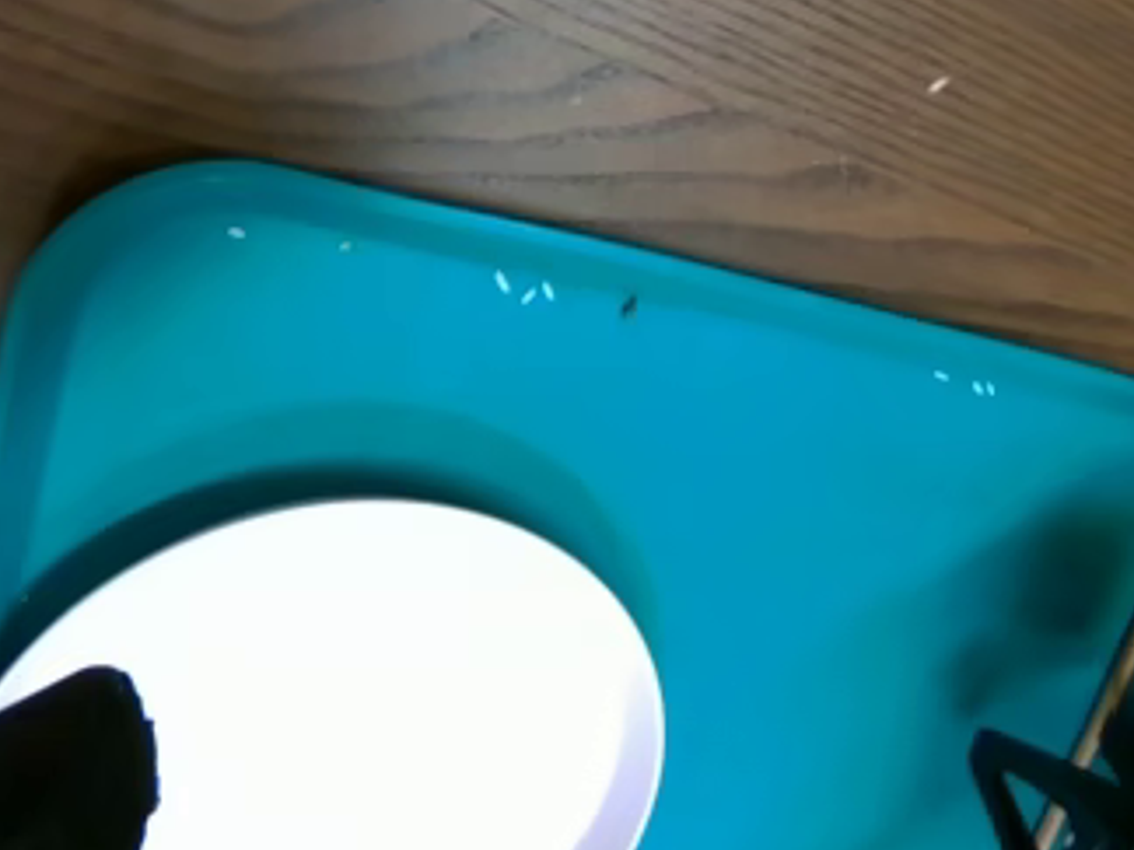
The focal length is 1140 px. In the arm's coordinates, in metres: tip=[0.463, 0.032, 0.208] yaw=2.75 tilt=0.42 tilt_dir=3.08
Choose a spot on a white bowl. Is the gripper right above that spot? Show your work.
White bowl: pixel (386, 662)
Spot straight below the gripper: (364, 220)
Offset right in the image: about -0.005 m
Offset up in the image: about -0.122 m
Image right, in the arm's axes = (cos(yaw), sin(yaw)) = (cos(2.75), sin(2.75)) = (-0.924, 0.382)
Image up, in the arm's axes = (-sin(yaw), cos(yaw)) = (-0.382, -0.924)
Move = offset right * image right + offset up * image up = -0.005 * (-0.924, 0.382) + (-0.122) * (-0.382, -0.924) = (0.051, 0.111) m
New position = tip + move = (0.463, 0.032) + (0.051, 0.111) = (0.514, 0.143) m
Length of the move = sqrt(0.051^2 + 0.111^2) = 0.122 m
Lined up (within 0.02 m)? 0.122 >= 0.02, so no
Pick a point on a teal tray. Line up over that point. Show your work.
Teal tray: pixel (869, 494)
Spot straight below the gripper: (364, 220)
Offset right in the image: about 0.149 m
Offset up in the image: about -0.104 m
Image right, in the arm's axes = (cos(yaw), sin(yaw)) = (cos(2.75), sin(2.75)) = (-0.924, 0.382)
Image up, in the arm's axes = (-sin(yaw), cos(yaw)) = (-0.382, -0.924)
Move = offset right * image right + offset up * image up = 0.149 * (-0.924, 0.382) + (-0.104) * (-0.382, -0.924) = (-0.098, 0.153) m
New position = tip + move = (0.463, 0.032) + (-0.098, 0.153) = (0.365, 0.185) m
Length of the move = sqrt((-0.098)^2 + 0.153^2) = 0.182 m
Lined up to begin with (within 0.02 m)? 0.182 >= 0.02, so no
